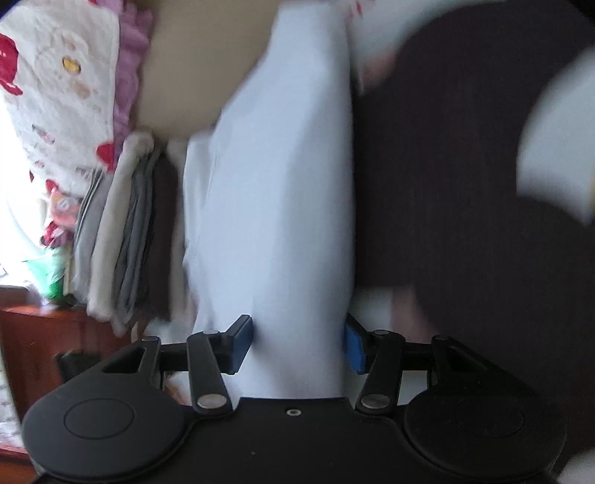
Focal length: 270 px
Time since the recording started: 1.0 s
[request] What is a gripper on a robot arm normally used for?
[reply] Grasping and moving objects
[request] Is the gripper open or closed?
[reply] The gripper is open, with a gap between its two fingers.
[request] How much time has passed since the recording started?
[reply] 1.0 s
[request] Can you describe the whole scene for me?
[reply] A black two-fingered gripper with blue tips reaches over a folded piece of white fabric, with dark fabric lying beside it. To the left is a stack of folded cloth in grey, white and dark shades. Near it are a white cloth with a ruffled pinkish-purple edge and a reddish-brown wooden piece of furniture.
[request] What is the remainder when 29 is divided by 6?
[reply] The remainder is 5, because 6 times 4 is 24 and 29 minus 24 is 5.
[request] Which is closest to the camera between point (65, 252) and the dark garment at (464, 185)?
[reply] dark garment at (464, 185)
